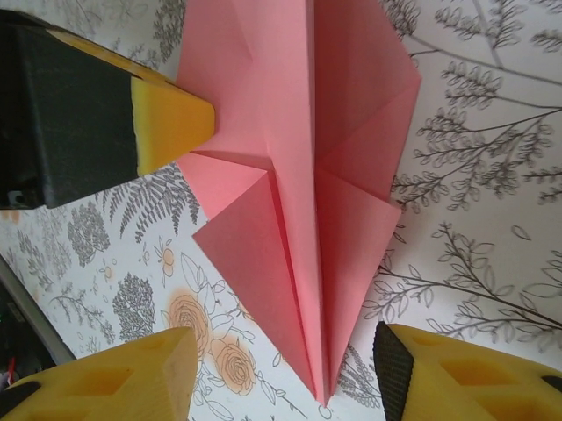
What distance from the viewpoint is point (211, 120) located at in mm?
146

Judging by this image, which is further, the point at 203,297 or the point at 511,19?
the point at 203,297

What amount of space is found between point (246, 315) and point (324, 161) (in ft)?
0.298

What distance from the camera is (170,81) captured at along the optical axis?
14.7 cm

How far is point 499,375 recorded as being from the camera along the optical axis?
6.5 centimetres

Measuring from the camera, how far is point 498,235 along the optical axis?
10.8cm

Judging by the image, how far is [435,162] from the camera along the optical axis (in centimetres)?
11.9

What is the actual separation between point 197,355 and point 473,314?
8.9 centimetres

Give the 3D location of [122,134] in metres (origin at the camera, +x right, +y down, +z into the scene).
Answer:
(-0.056, -0.026, 0.119)

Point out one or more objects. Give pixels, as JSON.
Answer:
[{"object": "paper sheet", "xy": [299, 174]}]

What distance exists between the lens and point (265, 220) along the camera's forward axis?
0.443ft

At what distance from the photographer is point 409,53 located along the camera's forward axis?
0.123m

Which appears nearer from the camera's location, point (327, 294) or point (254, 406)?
point (327, 294)

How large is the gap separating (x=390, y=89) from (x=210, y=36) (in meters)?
0.072

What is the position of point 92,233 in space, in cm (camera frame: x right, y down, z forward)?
(-15.5, 1.9, 27.6)

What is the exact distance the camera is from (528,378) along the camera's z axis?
0.062 meters

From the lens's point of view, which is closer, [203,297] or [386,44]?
[386,44]

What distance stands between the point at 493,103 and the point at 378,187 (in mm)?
45
